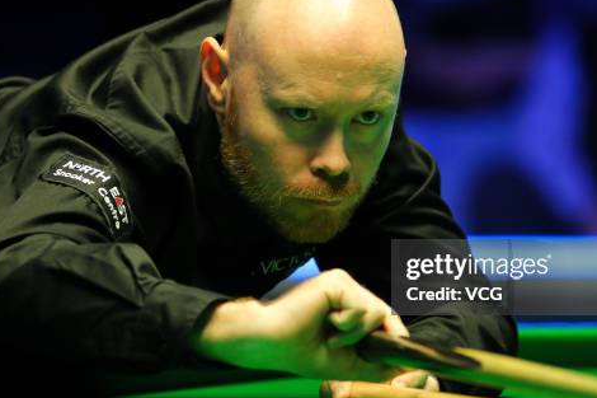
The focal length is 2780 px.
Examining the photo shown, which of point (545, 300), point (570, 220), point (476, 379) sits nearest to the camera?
point (476, 379)

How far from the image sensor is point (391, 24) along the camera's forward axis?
20.3 ft

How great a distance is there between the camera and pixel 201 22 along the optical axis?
24.1 feet

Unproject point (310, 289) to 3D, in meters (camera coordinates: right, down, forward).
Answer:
(0.02, 0.16, 4.78)

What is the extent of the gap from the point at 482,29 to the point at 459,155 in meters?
0.67

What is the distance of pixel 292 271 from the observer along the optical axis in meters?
7.40

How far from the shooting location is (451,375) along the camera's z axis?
4.85m

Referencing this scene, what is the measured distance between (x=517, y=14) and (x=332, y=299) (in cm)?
856

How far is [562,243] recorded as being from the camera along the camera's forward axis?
8.63 meters

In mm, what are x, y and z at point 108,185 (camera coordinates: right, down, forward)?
(-403, -30, 5890)

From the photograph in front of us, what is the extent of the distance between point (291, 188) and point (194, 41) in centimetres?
107

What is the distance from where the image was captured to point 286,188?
20.3ft

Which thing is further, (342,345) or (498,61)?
(498,61)

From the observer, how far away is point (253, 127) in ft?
20.4

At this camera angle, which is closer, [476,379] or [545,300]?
[476,379]

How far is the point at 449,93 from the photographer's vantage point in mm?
13165

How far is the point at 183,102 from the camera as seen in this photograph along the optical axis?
6.70 m

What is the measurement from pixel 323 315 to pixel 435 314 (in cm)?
208

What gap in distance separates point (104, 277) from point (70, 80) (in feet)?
4.82

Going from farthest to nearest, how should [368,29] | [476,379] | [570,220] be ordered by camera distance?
[570,220] → [368,29] → [476,379]

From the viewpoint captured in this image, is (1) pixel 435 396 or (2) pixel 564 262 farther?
(2) pixel 564 262

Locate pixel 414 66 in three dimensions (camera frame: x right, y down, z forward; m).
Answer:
(0.55, -0.62, 13.08)

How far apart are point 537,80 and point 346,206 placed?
713cm
